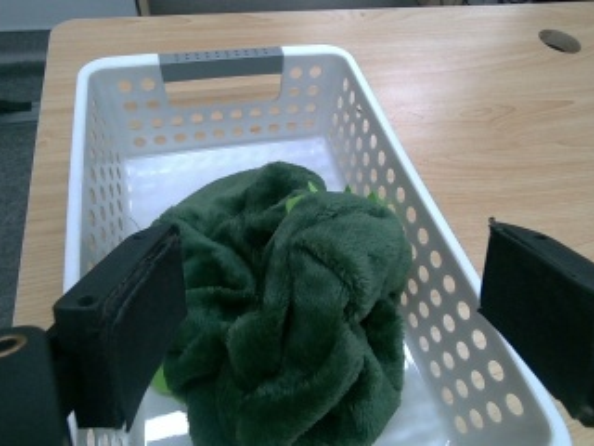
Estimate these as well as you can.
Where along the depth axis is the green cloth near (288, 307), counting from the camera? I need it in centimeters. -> roughly 16cm
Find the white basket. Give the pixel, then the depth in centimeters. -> (221, 64), 26cm
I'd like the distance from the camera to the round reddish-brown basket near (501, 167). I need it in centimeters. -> not visible
